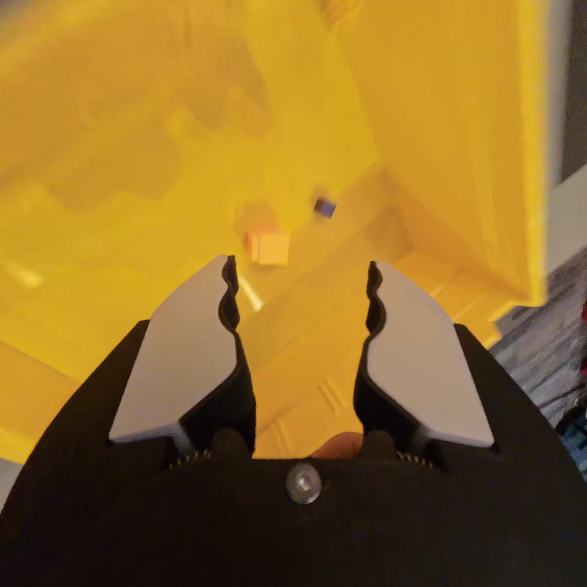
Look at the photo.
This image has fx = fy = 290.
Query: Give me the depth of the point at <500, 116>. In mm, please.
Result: The camera is 116 mm from the point at <500, 116>.
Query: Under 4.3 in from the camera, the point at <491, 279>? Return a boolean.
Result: false
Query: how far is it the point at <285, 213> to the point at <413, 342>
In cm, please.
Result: About 14.3 cm, straight-line.
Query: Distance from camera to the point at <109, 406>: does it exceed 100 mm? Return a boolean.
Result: false
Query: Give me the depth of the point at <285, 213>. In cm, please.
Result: The point at <285, 213> sits about 20.1 cm away.
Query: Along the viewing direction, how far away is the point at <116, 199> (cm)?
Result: 16.4 cm, roughly.
